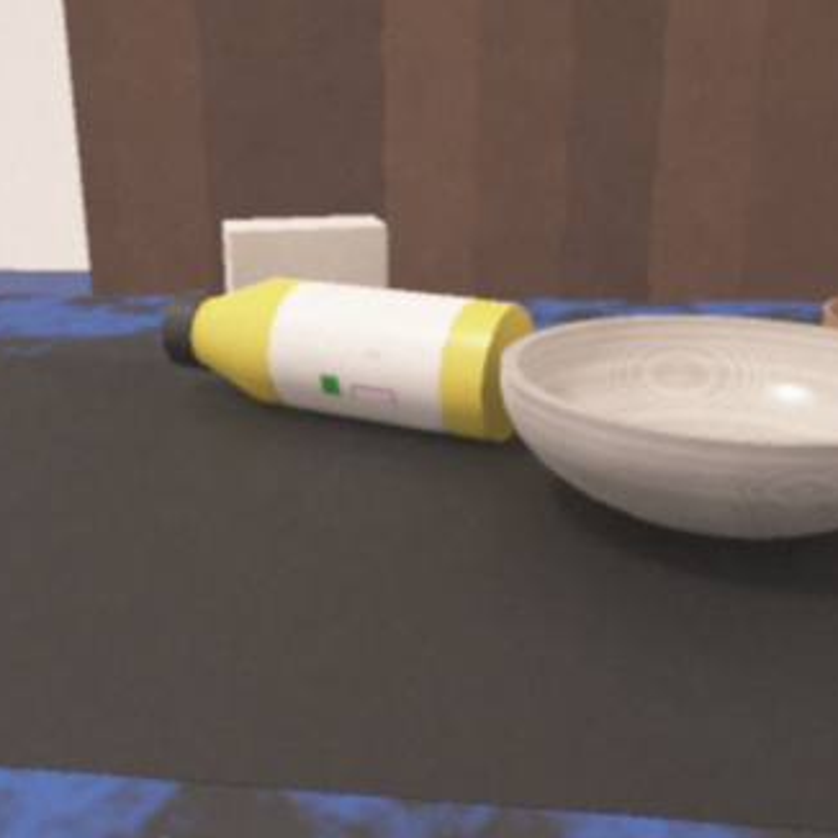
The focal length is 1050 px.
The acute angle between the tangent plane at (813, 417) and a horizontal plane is 40°.
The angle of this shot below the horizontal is 18°.
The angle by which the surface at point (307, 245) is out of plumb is 0°.
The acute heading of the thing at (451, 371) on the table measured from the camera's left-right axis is 28°.
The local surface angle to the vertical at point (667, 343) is 12°.
